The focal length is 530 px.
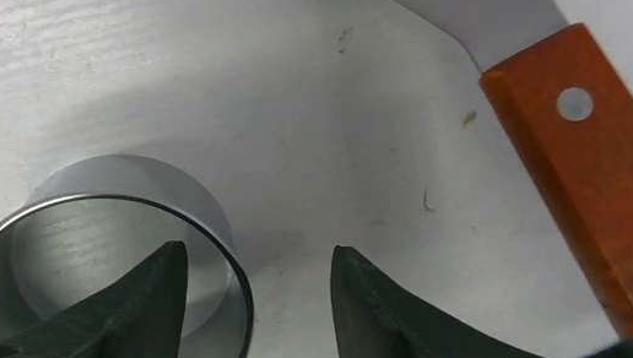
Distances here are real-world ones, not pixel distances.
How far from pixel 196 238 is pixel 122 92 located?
1.89 inches

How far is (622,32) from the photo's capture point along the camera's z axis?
0.169 m

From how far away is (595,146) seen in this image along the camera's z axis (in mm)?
111

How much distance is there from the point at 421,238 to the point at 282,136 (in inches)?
2.27

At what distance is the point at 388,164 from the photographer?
165 millimetres

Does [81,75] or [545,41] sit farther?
[81,75]

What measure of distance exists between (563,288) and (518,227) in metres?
0.033

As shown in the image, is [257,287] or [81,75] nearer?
[81,75]

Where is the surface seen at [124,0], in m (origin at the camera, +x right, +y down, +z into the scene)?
(-0.050, -0.046, 0.134)

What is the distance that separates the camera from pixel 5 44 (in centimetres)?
13.0

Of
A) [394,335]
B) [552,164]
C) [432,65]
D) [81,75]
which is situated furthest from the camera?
[432,65]

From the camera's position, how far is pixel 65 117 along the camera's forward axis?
5.48 inches

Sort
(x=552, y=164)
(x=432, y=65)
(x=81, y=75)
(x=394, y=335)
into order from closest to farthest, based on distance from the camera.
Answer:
(x=394, y=335) < (x=552, y=164) < (x=81, y=75) < (x=432, y=65)

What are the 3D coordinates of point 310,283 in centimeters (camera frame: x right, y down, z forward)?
(-0.2, 3.4, 17.2)

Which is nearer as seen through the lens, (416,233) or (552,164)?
(552,164)

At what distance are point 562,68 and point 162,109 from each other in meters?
0.098

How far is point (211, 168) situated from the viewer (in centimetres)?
15.3

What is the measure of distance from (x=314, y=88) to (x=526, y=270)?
0.099 metres

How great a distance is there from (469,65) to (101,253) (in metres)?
0.122

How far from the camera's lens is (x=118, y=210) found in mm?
149

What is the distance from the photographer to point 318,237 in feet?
0.550

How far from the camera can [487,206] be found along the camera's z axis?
178 millimetres

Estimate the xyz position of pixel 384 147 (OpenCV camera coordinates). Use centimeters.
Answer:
(2.0, -0.9, 16.3)
